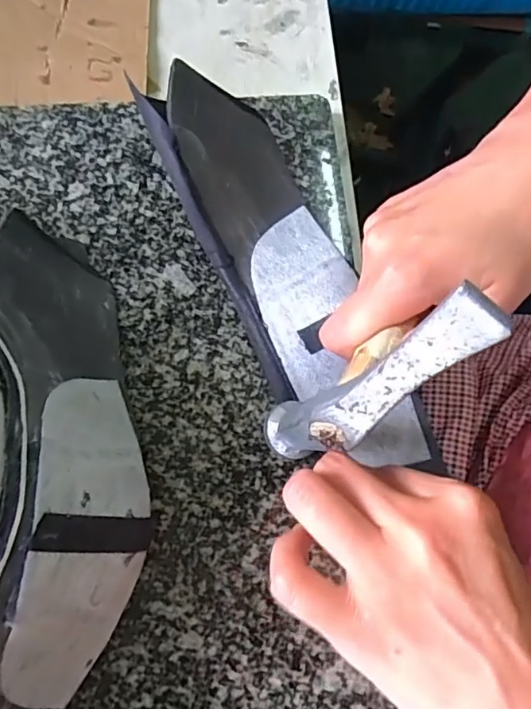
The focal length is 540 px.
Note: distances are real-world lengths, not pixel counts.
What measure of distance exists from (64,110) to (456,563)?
0.329 m

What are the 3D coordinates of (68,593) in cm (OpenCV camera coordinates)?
(-7.8, 9.5, 21.6)

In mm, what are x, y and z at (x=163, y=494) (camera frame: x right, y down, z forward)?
(-53, 73, 282)

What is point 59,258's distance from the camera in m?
0.295

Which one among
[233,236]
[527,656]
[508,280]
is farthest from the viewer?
[233,236]

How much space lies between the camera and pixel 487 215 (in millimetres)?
225

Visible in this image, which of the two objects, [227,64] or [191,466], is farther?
[227,64]

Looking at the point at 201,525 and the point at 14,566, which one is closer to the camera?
the point at 14,566

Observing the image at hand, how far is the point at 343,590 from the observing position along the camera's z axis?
20.1 centimetres

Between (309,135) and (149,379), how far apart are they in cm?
18.3

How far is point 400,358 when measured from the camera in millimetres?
192

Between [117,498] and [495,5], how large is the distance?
32.35 inches

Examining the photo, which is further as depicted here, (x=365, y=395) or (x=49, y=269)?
(x=49, y=269)

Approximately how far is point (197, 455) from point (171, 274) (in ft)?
0.341

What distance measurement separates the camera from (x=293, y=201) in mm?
325

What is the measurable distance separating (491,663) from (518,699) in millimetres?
13

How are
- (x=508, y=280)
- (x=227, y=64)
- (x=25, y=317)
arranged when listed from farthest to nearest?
(x=227, y=64)
(x=25, y=317)
(x=508, y=280)

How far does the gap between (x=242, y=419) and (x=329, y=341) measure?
73 millimetres

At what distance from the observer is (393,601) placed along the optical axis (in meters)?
0.191

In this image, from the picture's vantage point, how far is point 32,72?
1.179 feet

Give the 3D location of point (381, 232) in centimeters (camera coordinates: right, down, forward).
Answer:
(5.2, -5.4, 24.3)

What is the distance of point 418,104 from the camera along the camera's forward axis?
1112 mm

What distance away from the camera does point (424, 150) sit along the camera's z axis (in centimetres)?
125.2
